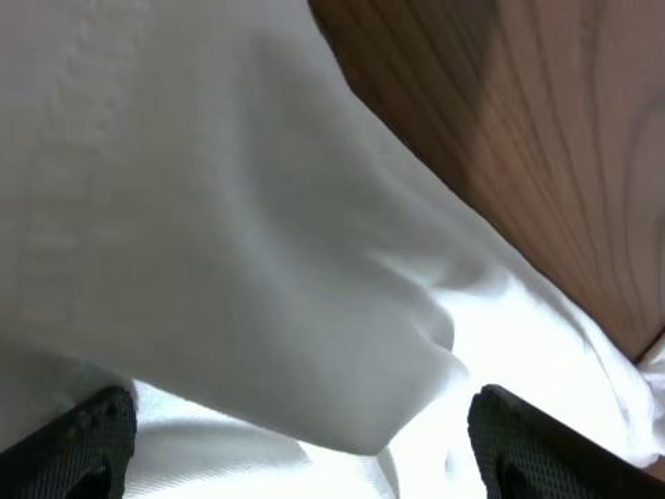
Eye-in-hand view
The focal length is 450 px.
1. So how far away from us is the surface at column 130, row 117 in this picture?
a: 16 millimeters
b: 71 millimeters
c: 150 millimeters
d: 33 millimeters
b: 71 millimeters
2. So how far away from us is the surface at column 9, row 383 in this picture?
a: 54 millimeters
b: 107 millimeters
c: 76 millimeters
c: 76 millimeters
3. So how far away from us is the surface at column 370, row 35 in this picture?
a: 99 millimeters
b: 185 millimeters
a: 99 millimeters
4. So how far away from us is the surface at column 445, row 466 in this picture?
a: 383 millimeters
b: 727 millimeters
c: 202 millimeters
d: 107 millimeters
c: 202 millimeters
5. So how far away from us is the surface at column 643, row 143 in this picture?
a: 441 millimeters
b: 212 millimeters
b: 212 millimeters
